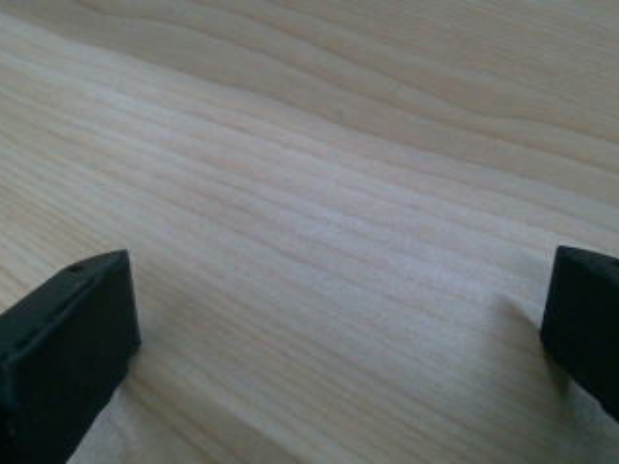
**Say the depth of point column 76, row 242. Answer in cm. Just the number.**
10.6

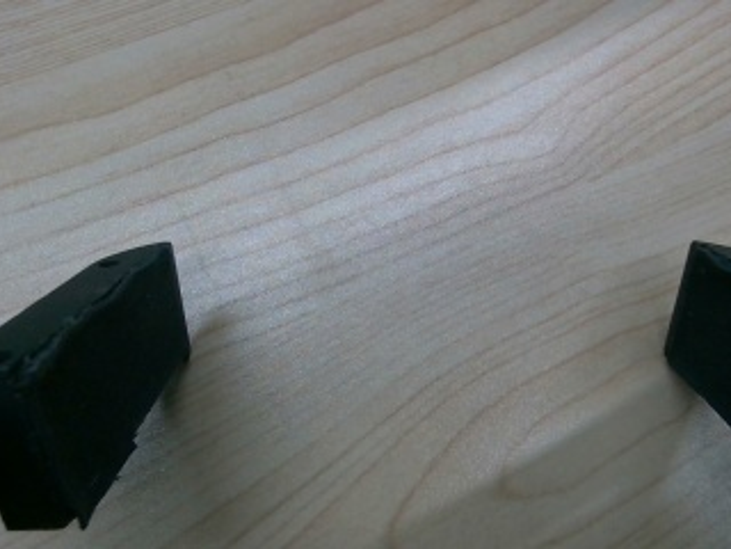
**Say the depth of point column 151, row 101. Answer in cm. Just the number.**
12.0

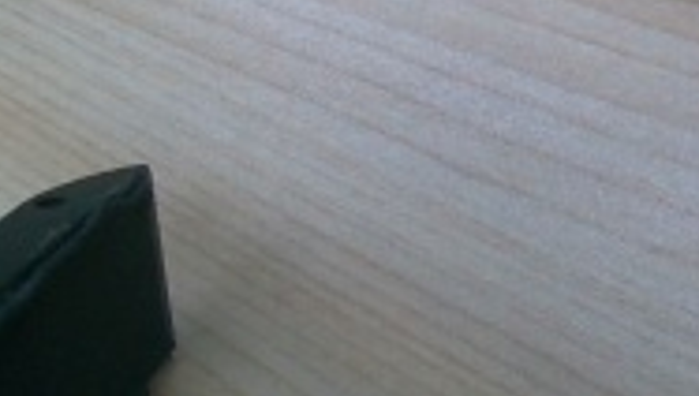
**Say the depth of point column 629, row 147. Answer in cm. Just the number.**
10.2

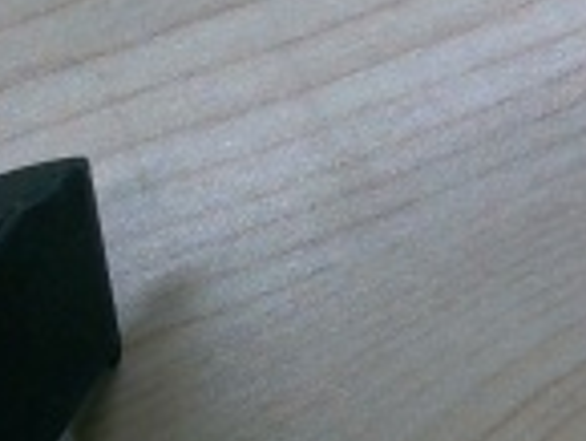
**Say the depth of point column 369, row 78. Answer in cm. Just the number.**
10.8

